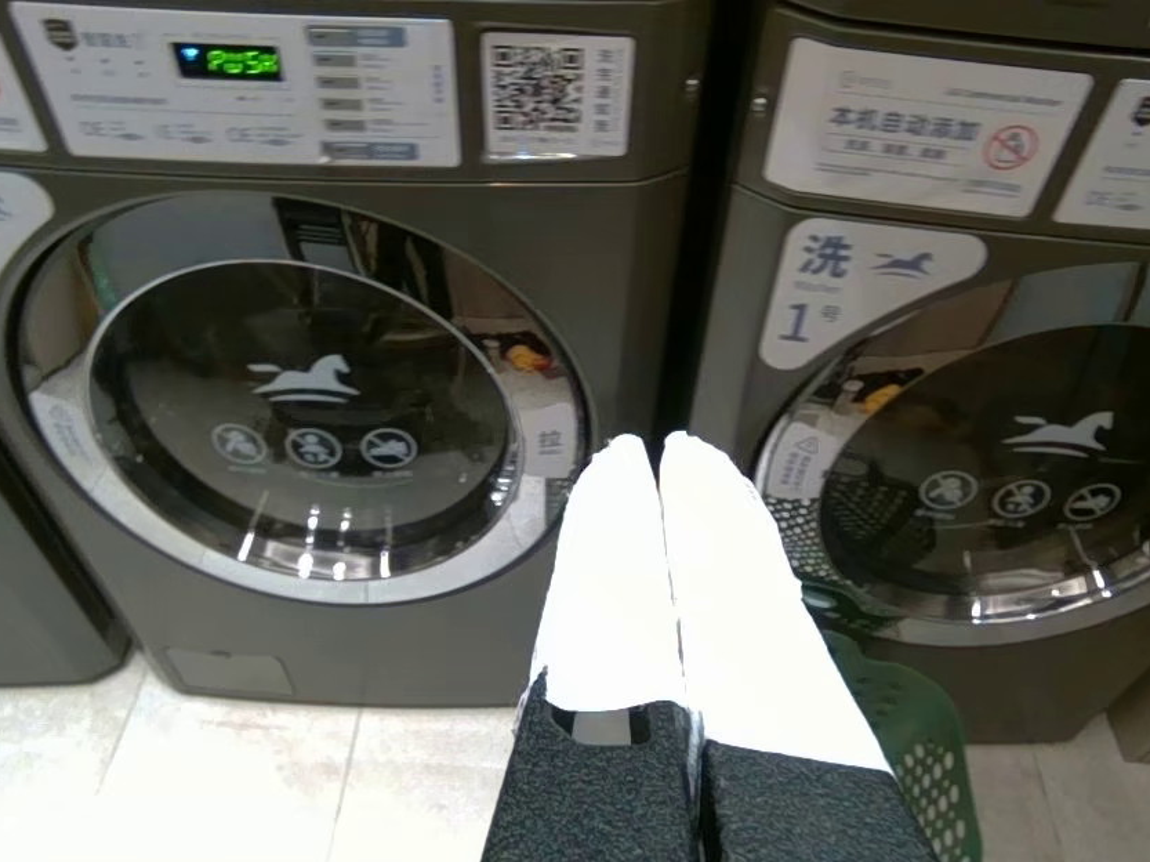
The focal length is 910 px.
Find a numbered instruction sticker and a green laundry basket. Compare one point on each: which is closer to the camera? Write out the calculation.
Numbered instruction sticker: at (918, 133), depth ≈ 61.4 cm
Green laundry basket: at (913, 716), depth ≈ 108.2 cm
Comparison: 61.4 < 108.2
Closer: numbered instruction sticker
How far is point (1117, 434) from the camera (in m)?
0.847
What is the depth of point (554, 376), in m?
0.836
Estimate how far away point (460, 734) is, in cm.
132.0
